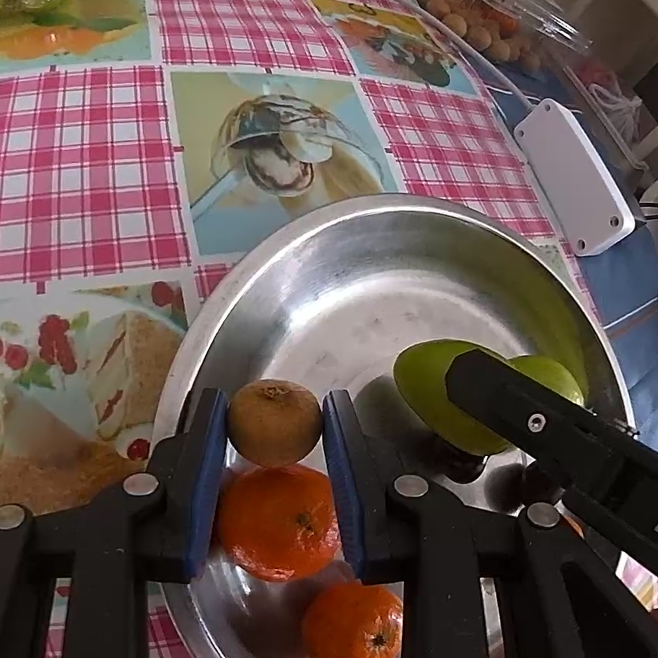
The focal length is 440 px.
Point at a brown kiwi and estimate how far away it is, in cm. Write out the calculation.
Position in the image: (275, 415)
Edges: (274, 379), (274, 467)
Span in the image = 467 - 379 = 88 px
Actual span ≈ 2.5 cm
Depth = focal length · actual span / span in the image = 440 · 2.5 / 88 = 12.5 cm
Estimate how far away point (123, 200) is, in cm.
18.3
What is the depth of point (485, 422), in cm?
11.6
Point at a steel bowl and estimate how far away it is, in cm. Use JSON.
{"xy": [360, 279], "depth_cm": 18.9}
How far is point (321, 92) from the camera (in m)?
0.247
